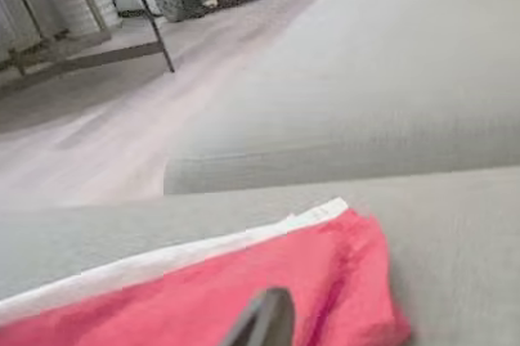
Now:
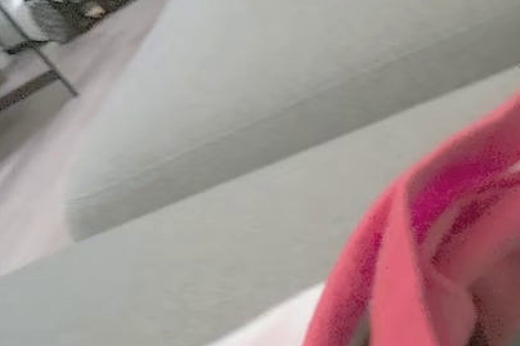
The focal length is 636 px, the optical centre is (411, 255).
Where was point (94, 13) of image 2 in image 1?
[209, 4]
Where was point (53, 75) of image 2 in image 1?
[158, 47]
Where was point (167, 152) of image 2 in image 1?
[274, 143]
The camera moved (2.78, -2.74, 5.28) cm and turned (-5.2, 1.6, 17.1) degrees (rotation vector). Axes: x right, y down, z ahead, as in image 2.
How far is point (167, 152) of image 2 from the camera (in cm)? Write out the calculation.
Match in image 1: (274, 143)
Lens distortion: small
With the camera's turn undone = (274, 143) rotated by (5.2, -1.6, -17.1) degrees = (217, 132)
Shift in x = 217 - 167 = 50 px
Pixels from centre = 217 - 411 = -194 px
Depth = (focal length · move right - pixels from centre · move ahead) / shift = (636 · 2.78 - (-194) · 5.28) / 50 = (1768.08 - (-1024.32)) / 50 = 2792.4 / 50 = 55.8 cm
